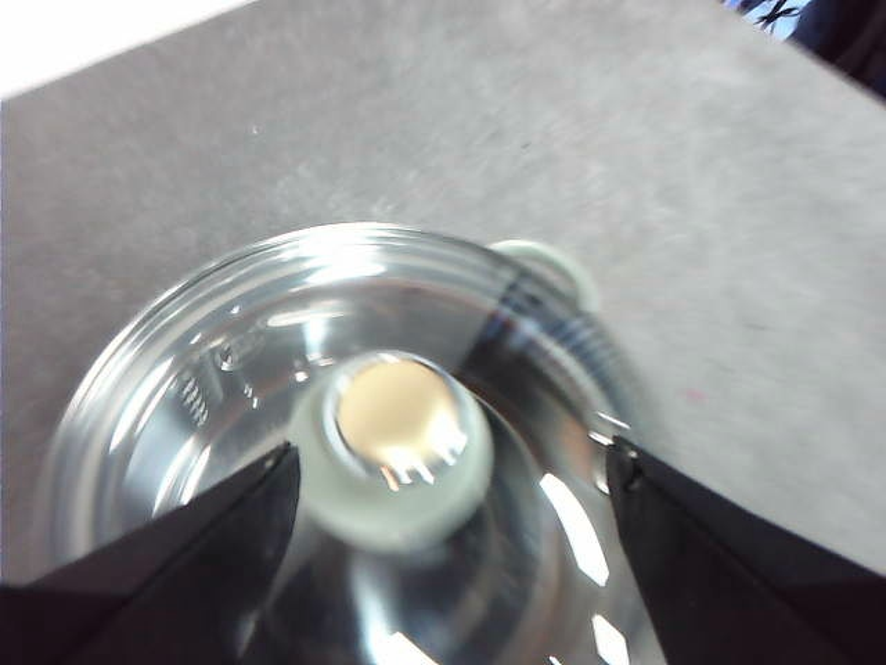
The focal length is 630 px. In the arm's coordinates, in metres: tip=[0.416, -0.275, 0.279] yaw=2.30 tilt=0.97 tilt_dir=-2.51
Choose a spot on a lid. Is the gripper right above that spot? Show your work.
Lid: pixel (445, 391)
Spot straight below the gripper: (393, 650)
Error right in the picture ≈ 0.006 m
Error up in the picture ≈ 0.050 m
Picture right, in the arm's axes = (cos(yaw), sin(yaw)) = (cos(2.30), sin(2.30)) = (-0.666, 0.746)
Picture up, in the arm's axes = (-sin(yaw), cos(yaw)) = (-0.746, -0.666)
Move = error right × picture right + error up × picture up = 0.006 × (-0.666, 0.746) + 0.050 × (-0.746, -0.666) = (-0.041, -0.029) m
Target = tip + move = (0.416, -0.275) + (-0.041, -0.029) = (0.375, -0.304) m
Length of the move = √((-0.041)² + (-0.029)²) = 0.050 m
Lined up (within 0.02 m)? 0.050 ≥ 0.02, so no
